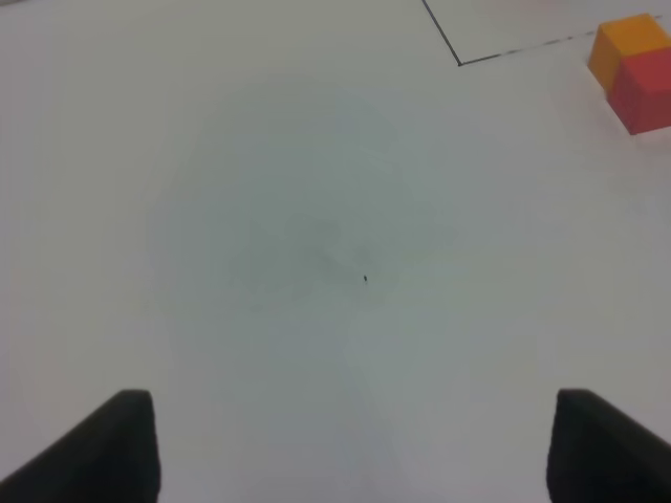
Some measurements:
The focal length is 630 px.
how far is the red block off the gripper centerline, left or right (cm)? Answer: Right 21.2 cm.
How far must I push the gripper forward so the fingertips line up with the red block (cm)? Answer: About 36.2 cm.
